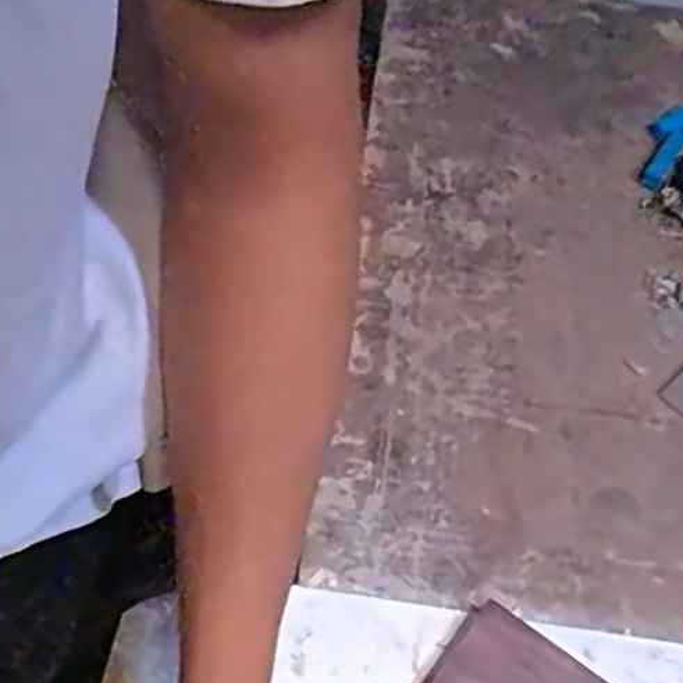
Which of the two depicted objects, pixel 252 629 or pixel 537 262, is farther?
pixel 537 262

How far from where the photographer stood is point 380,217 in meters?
0.77

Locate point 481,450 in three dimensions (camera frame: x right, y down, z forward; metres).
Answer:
(0.108, 0.084, 0.641)

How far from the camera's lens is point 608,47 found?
3.355 feet

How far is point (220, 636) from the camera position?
1.061 feet

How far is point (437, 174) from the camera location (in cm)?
81.4

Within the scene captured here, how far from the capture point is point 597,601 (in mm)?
565

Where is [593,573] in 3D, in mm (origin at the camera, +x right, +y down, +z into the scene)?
(176, 162, 578)

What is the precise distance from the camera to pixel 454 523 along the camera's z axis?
595mm

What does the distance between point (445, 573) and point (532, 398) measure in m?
0.17

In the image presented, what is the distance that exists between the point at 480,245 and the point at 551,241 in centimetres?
7.1

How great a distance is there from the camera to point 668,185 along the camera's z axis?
815 mm

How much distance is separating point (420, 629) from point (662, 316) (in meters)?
0.36

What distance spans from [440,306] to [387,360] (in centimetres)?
8.1

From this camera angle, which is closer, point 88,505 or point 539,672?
point 88,505

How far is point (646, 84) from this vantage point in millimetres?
956

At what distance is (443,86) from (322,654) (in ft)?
2.18

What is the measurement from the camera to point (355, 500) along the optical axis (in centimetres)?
59.9

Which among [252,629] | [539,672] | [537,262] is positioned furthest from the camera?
[537,262]

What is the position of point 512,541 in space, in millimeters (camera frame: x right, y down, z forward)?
(121, 142, 588)

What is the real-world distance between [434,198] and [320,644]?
0.44 metres

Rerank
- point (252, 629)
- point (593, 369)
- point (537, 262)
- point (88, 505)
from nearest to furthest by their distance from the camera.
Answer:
point (252, 629) → point (88, 505) → point (593, 369) → point (537, 262)
